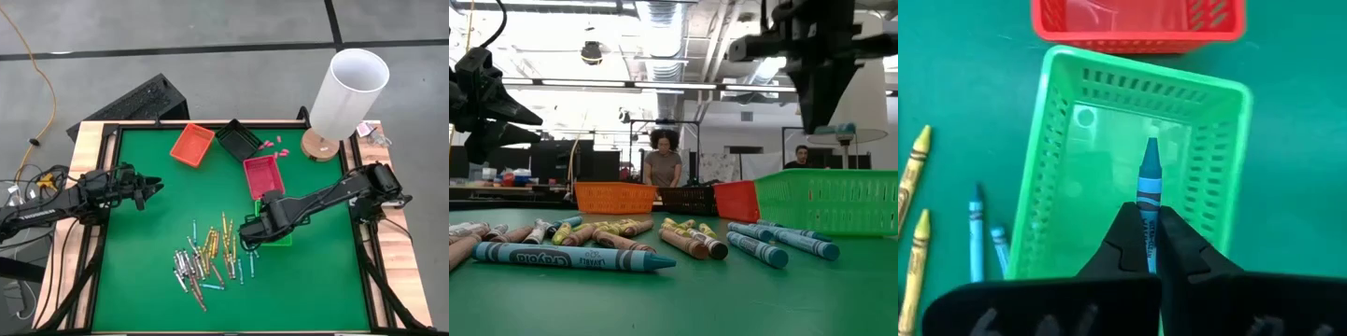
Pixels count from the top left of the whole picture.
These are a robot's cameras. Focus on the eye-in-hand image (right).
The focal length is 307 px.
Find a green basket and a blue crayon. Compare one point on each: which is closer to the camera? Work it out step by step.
Green basket: at (1219, 168), depth ≈ 17.4 cm
Blue crayon: at (1149, 190), depth ≈ 9.9 cm
Compare the depths: 9.9 < 17.4
Closer to the camera: blue crayon
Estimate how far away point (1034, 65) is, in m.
0.208
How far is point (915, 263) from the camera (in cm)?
19.5
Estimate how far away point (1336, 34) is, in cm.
22.6
